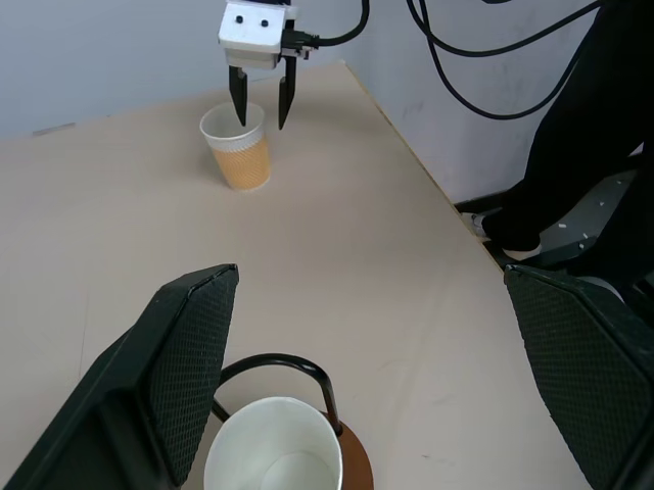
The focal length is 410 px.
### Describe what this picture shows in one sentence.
Two black gripper fingers frame a pale table holding a white cup beside a brown base with a black curved bar, while another robot gripper hangs by a white and tan cup farther back and a person's legs in black are at the right.

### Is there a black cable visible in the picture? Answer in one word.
Yes

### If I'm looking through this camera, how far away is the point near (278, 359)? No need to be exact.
0.19 m

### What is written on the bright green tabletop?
The tabletop is not bright green; it is a pale beige color.

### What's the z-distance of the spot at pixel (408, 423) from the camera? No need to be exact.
0.29 m

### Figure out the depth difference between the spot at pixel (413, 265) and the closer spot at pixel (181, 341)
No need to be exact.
0.30 m

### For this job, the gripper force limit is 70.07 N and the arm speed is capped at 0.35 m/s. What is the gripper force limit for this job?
The gripper force limit is 70.07 N.

